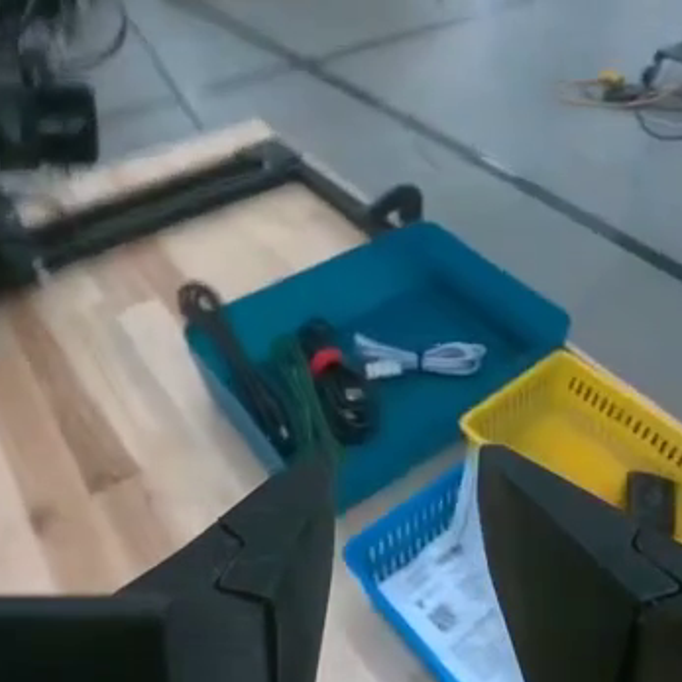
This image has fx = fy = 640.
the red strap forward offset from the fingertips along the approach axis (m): 0.39
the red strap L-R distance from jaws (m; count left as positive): 0.03
